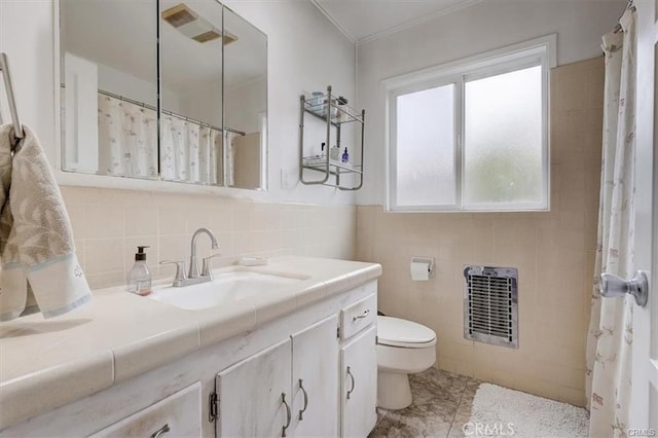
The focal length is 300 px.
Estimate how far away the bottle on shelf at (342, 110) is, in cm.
219.9
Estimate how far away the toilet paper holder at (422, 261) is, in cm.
218.0
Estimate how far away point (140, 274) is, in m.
1.014
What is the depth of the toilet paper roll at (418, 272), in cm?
214.5
